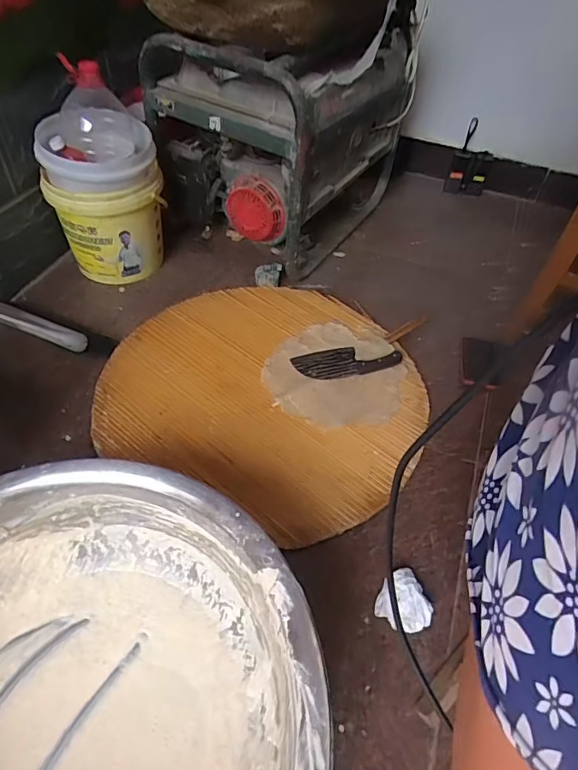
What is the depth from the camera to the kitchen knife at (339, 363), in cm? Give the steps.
Edges: (296, 370), (401, 352)
Physical size across the view: about 24.2 cm
Size in pixels = sqrt((401 - 296)^2 + (370 - 352)^2) = 107 px
Focal length: about 480 px
Distance = focal length * physical size / size in pixels = 480 * 24.2 / 107 = 108.6 cm
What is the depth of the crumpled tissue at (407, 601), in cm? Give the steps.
Edges: (406, 567), (407, 634)
Physical size across the view: about 10.5 cm
Size in pixels = sqrt((407 - 406)^2 + (634 - 567)^2) = 67 px
Distance = focal length * physical size / size in pixels = 480 * 10.5 / 67 = 75.2 cm
